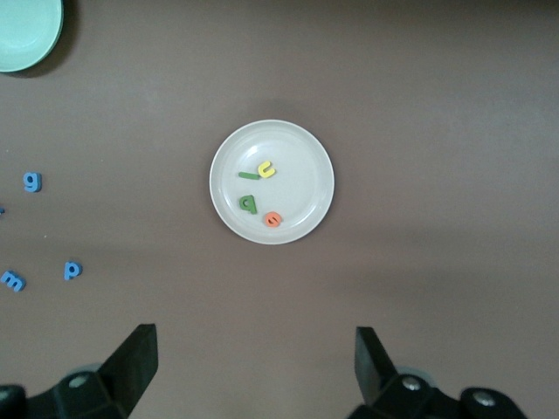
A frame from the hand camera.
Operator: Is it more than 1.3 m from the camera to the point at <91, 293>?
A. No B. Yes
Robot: A
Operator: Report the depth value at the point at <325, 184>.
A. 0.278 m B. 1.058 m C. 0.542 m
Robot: C
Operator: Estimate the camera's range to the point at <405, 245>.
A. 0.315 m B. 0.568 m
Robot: B
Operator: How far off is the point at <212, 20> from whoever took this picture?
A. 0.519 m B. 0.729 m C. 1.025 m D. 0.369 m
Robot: A
